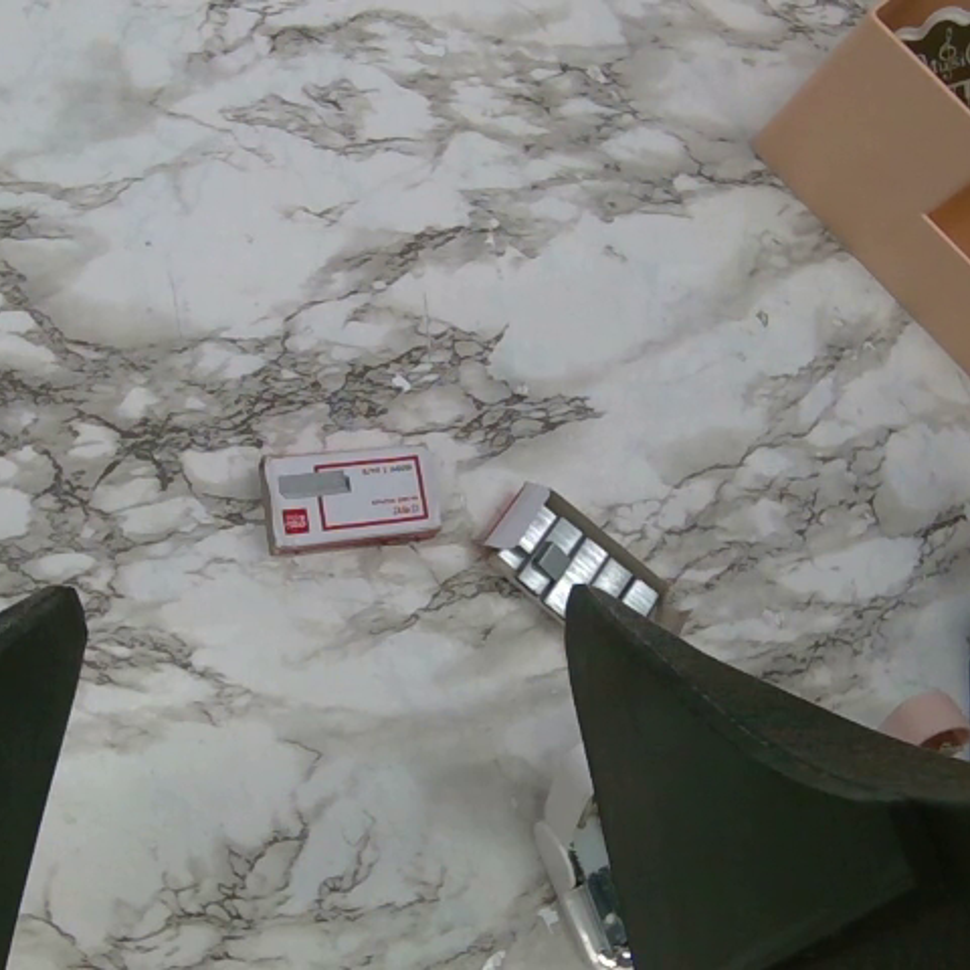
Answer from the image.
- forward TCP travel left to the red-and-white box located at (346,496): 14.2 cm
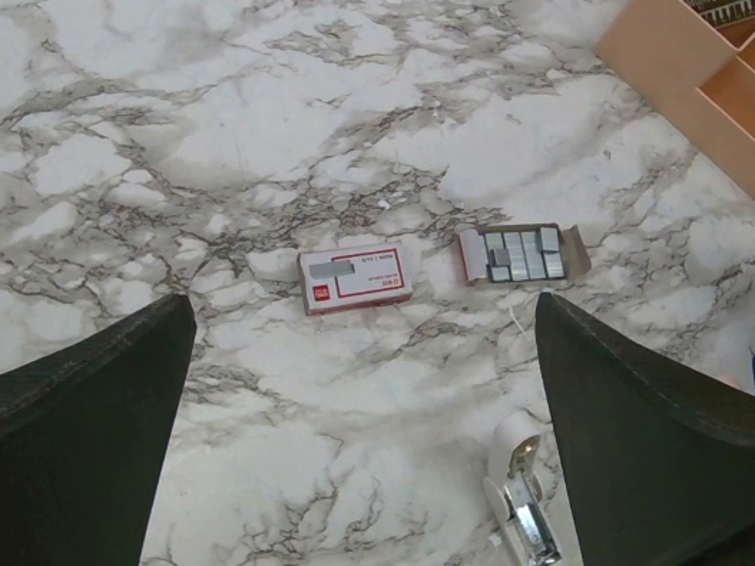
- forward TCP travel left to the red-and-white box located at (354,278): 14.7 cm
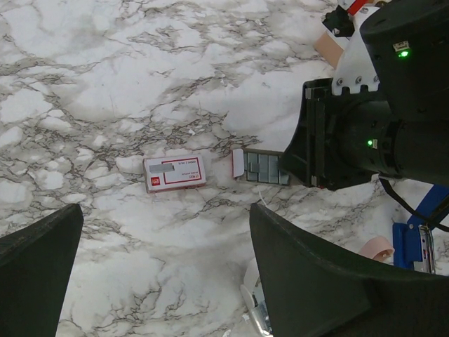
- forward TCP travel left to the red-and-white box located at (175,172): 14.1 cm
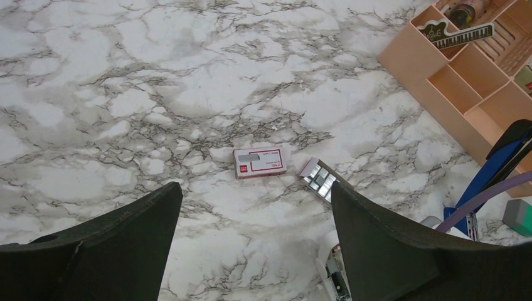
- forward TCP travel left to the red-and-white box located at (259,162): 14.3 cm
